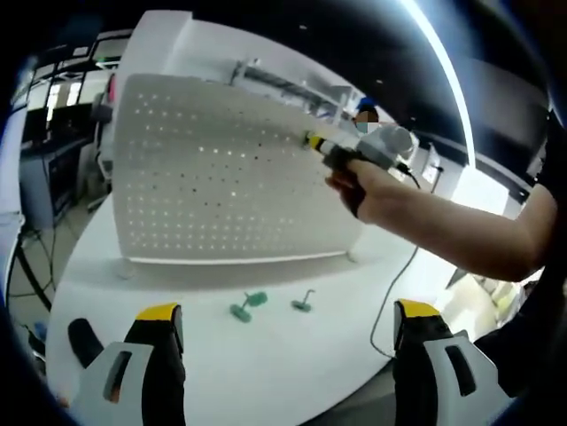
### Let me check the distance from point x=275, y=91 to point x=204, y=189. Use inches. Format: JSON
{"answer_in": 106.0}

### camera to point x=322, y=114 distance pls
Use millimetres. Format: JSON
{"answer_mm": 2814}

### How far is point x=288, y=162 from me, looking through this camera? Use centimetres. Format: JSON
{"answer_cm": 37.1}

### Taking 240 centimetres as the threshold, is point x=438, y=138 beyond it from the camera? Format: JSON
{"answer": true}

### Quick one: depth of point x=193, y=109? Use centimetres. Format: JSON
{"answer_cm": 23.8}

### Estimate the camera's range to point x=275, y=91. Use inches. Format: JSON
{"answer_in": 91.9}

